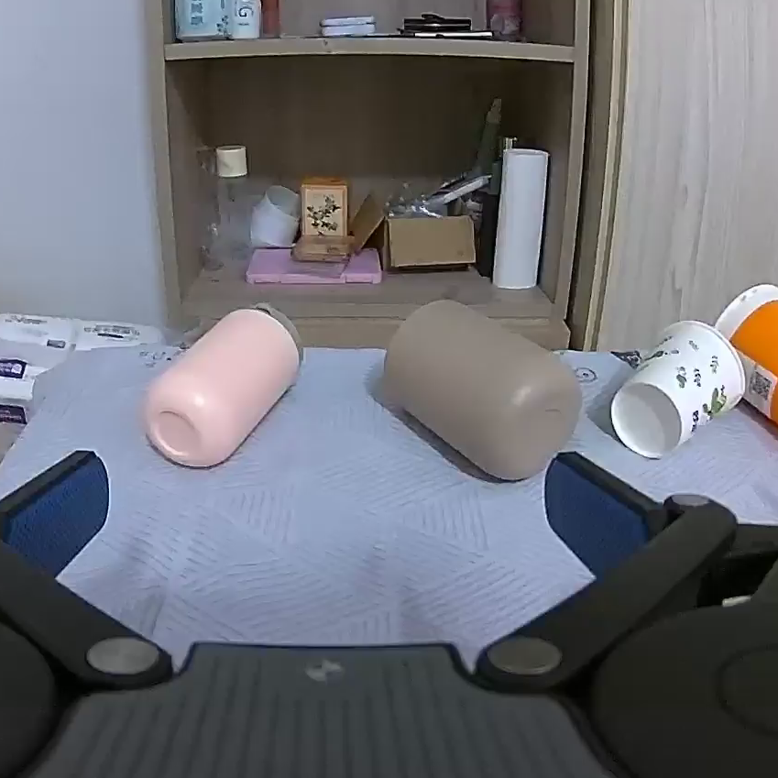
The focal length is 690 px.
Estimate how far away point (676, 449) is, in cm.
38.7
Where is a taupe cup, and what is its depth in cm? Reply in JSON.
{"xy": [481, 399], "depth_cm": 35.4}
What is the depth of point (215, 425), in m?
0.364
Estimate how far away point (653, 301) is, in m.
0.733
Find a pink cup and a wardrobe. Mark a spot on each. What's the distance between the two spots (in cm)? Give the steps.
Pink cup: pixel (220, 399), depth ≈ 36.9 cm
Wardrobe: pixel (770, 100), depth ≈ 63.5 cm
Difference across the image ≈ 63.4 cm
Depth difference = 63.5 - 36.9 = 26.6 cm
Distance = sqrt(difference across the image^2 + depth difference^2) = sqrt(63.4^2 + 26.6^2) = 68.8 cm
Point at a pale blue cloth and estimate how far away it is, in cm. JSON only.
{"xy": [330, 531], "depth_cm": 33.3}
